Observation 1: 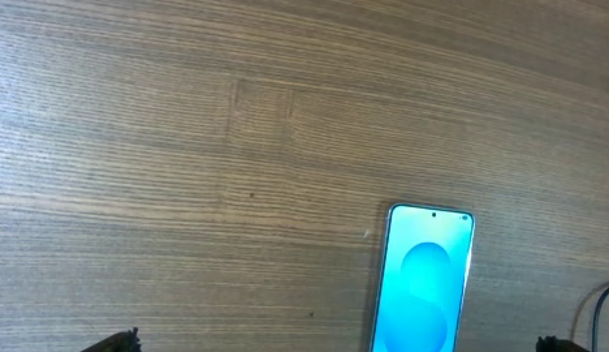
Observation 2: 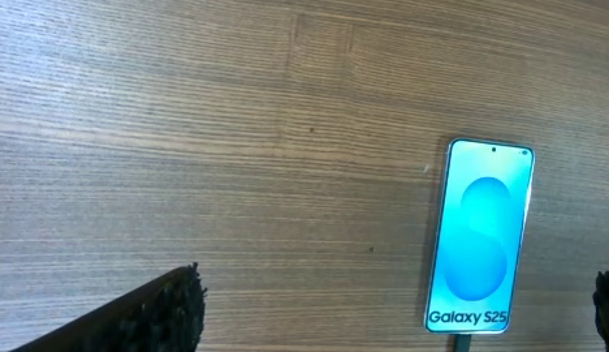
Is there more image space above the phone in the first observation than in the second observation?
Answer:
yes
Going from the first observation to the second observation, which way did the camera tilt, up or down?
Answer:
down
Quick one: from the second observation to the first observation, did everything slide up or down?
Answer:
down
